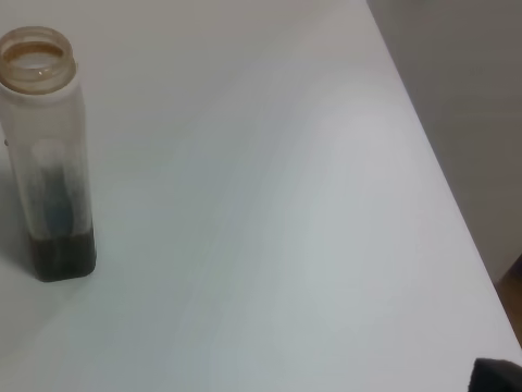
Input: If you read the image row by row starting at the top edge, which of the drink or the bottle at pixel (44, 152) comes up first?
(A) the bottle
(B) the drink
Output: (A) the bottle
Input: I want a half-size crop that excludes the drink. Which half do I discard, left or right?
(A) left
(B) right
Output: (A) left
Input: After exchanging the two side halves of this picture, would the left half contain the bottle at pixel (44, 152)?
(A) no
(B) yes
Output: (A) no
Input: Nudging the drink so it sits further from the image's vertical centre line means moving it which way, left or right?
(A) right
(B) left
Output: (B) left
